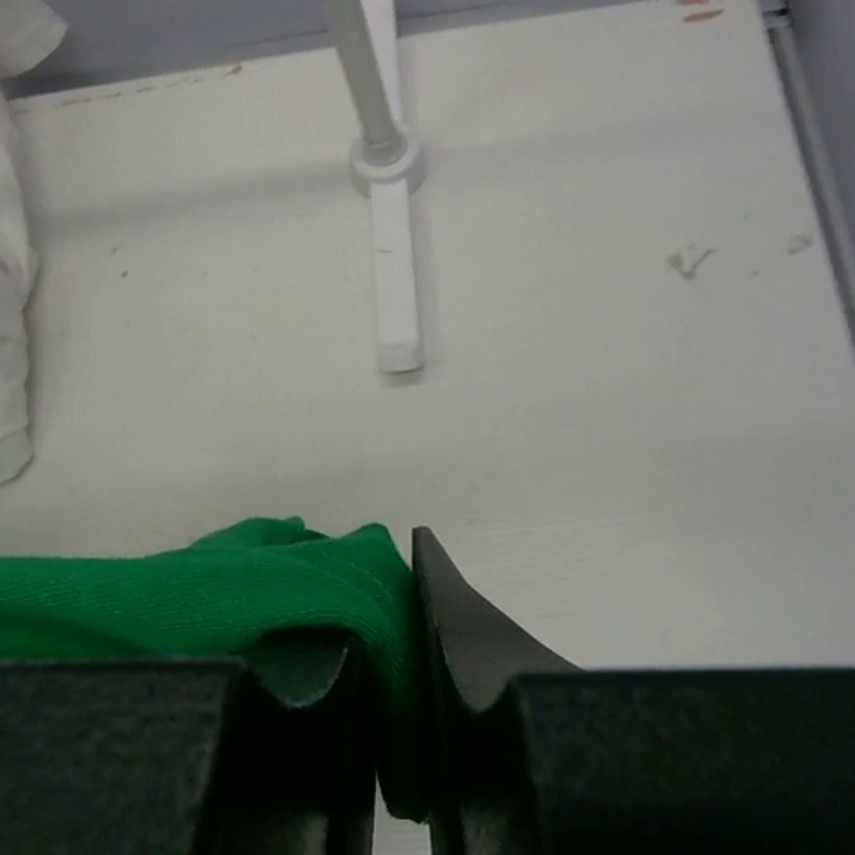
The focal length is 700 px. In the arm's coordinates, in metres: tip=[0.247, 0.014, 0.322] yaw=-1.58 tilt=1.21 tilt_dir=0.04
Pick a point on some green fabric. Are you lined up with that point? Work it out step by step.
Green fabric: at (255, 578)
Spot straight below the gripper: (476, 626)
Offset right in the picture ≈ -0.012 m
Offset up in the picture ≈ -0.018 m, ignoring height (the point only appears above the landing spot because of the viewpoint)
Picture right, in the arm's axes = (cos(yaw), sin(yaw)) = (cos(-1.58), sin(-1.58)) = (-0.009, -1.000)
Picture up, in the arm's axes = (-sin(yaw), cos(yaw)) = (1.000, -0.009)
Move = offset right × picture right + offset up × picture up = -0.012 × (-0.009, -1.000) + (-0.018) × (1.000, -0.009) = (-0.018, 0.012) m
Goal = tip + move = (0.247, 0.014) + (-0.018, 0.012) = (0.229, 0.026) m
Distance to move = √((-0.018)² + 0.012²) = 0.022 m
Lined up (within 0.02 m)? 0.022 ≥ 0.02, so no
